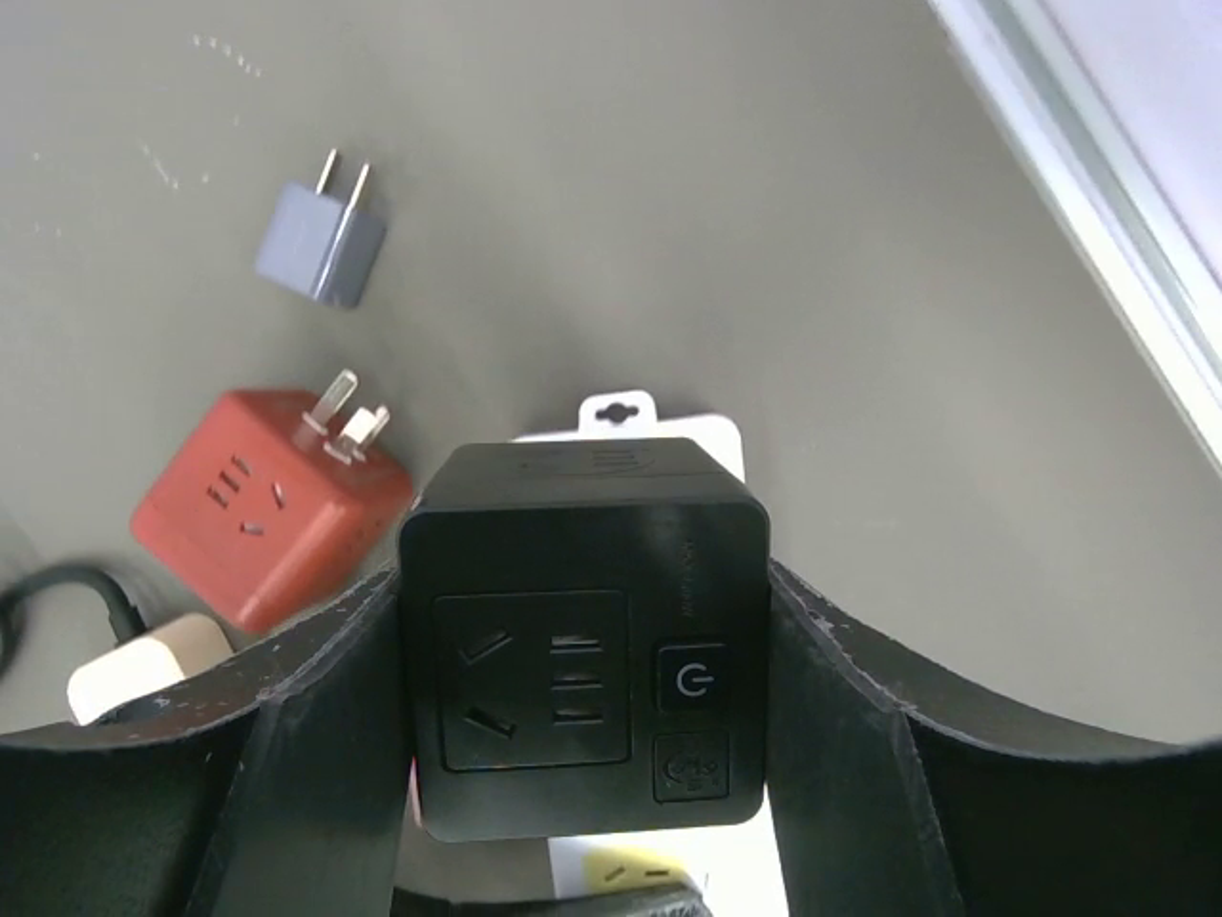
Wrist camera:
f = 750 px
<question>With y measured upward from the image's bottom edge, which of the red cube adapter or the plug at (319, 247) comes first when sorting by y ascending?</question>
<answer>the red cube adapter</answer>
<question>If you covered the half of the photo that doesn't show the red cube adapter, which half would stay visible, left or right?</question>
<answer>left</answer>
